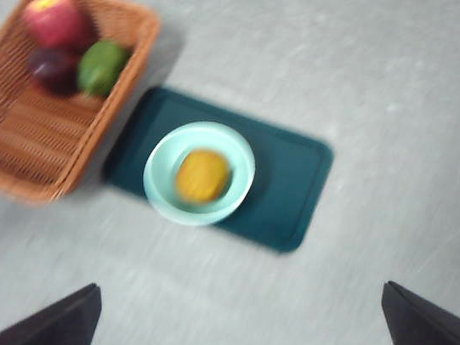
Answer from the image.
Q: Which sideways nudge to the green fruit at pixel (x=100, y=67) is the risky one with the orange-brown fruit nearby, left or right from the camera's view?
A: right
Q: Pulling a string tight with the green fruit at pixel (x=100, y=67) as the anchor and the orange-brown fruit as the far end, which way does it stretch in the image, left or right?
A: right
Q: Sliding a ruler held flat across the picture from its top edge downward, which of the green fruit at pixel (x=100, y=67) or the orange-brown fruit does the ruler reach first?
A: the green fruit
